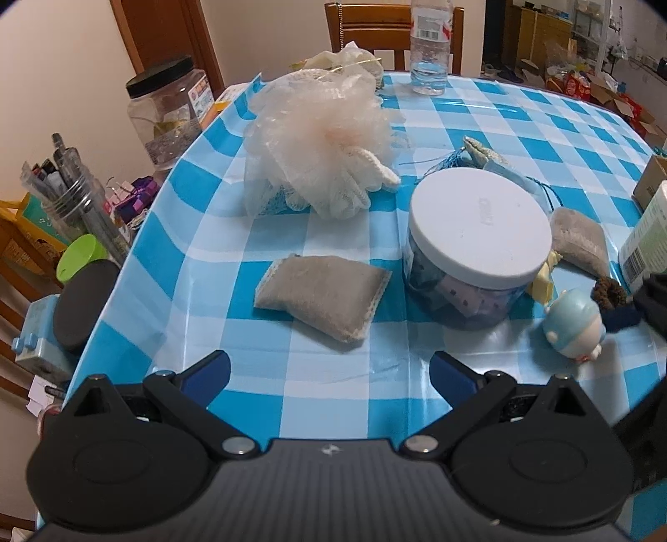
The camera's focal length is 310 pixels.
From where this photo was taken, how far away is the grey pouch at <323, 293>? 21.9 cm
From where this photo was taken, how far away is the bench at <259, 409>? 19.3 cm
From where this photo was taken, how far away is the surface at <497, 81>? 48.1 cm
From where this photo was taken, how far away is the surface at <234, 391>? 20.1 cm
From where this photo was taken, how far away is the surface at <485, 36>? 253.0 cm
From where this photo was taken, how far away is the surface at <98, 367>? 14.0 cm
